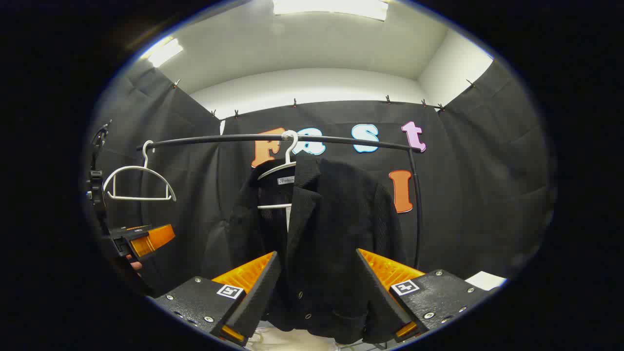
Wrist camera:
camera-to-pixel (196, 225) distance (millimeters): 840
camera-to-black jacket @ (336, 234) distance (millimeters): 238
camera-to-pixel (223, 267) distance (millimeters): 871
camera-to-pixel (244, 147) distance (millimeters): 1171
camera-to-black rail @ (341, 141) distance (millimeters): 396
